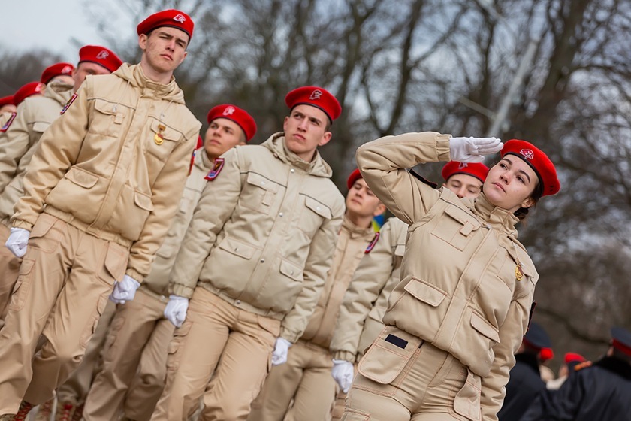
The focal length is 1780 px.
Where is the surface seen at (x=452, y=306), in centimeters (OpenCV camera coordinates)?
(77, 54, 1003)

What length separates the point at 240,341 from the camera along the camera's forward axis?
1291 centimetres

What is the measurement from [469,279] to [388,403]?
890mm

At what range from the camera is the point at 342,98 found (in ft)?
170

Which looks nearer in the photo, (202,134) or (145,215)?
(145,215)

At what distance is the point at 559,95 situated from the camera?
46469 millimetres

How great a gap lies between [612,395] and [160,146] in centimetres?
803

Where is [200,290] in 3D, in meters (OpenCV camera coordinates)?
(-0.83, 0.58, 12.89)

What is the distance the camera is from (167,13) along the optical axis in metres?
12.4

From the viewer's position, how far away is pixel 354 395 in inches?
397

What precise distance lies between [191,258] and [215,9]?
40289mm

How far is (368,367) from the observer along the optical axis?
10.0m

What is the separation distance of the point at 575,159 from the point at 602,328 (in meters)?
24.4

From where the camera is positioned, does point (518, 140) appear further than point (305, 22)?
No

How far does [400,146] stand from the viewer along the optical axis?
10609mm

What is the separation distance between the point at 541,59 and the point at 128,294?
1519 inches

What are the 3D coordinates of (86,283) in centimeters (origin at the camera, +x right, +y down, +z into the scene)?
(-150, 48, 1167)

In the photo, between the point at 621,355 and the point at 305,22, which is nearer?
the point at 621,355

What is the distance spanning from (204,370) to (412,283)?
2.90m

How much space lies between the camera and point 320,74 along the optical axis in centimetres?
5500

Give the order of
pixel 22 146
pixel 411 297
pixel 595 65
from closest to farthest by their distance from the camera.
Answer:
pixel 411 297 → pixel 22 146 → pixel 595 65

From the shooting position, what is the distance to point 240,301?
511 inches

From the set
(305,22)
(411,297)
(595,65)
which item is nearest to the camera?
(411,297)
